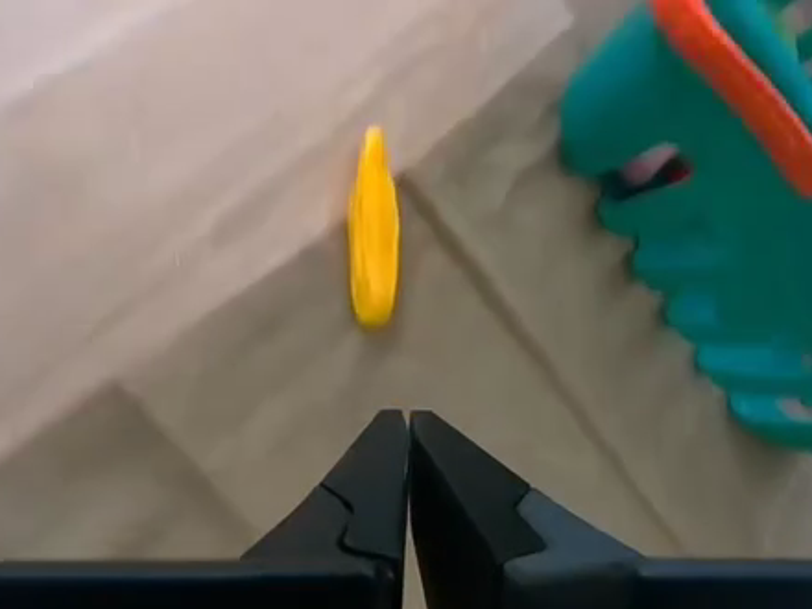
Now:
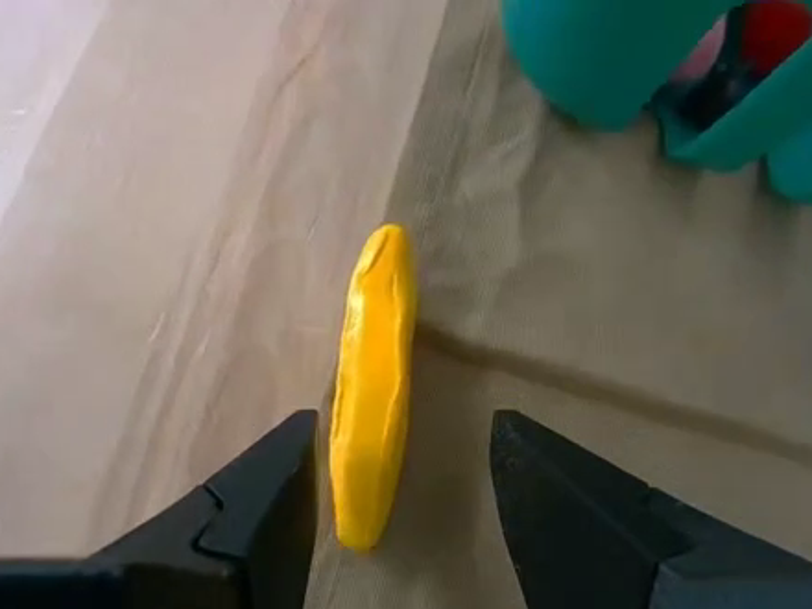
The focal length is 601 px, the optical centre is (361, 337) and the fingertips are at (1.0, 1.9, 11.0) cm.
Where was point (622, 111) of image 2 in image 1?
[593, 169]
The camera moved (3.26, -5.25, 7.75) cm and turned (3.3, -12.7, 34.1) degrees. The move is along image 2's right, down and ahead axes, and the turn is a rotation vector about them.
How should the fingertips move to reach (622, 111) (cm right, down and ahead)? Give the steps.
In image 1: (593, 169)
Lens distortion: small
Corrected for the turn = (593, 169) rotated by (-3.3, 12.7, -34.1) degrees = (606, 42)
Shift in y = 42 − 111 = -69 px
Pixels from centre = 42 − 337 = -295 px
Depth = (focal length × move down − pixels from centre × move ahead) ÷ shift = (601 × (-5.25) − (-295) × 7.75) ÷ (-69) = (-3155.25 − (-2286.25)) ÷ (-69) = -869 ÷ (-69) = 12.6 cm
Right of the camera = (x − centre x) × depth ÷ focal length = (622 − 361) × 12.6 ÷ 601 = 5.5 cm
Down from the camera = (y − centre y) × depth ÷ focal length = (111 − 337) × 12.6 ÷ 601 = -4.7 cm
Offset = (right, down, depth) − fingertips = (5.5, -4.7, 12.6) − (1.0, 1.9, 11.0) = (4.5, -6.6, 1.6) cm
Between the fingers? no
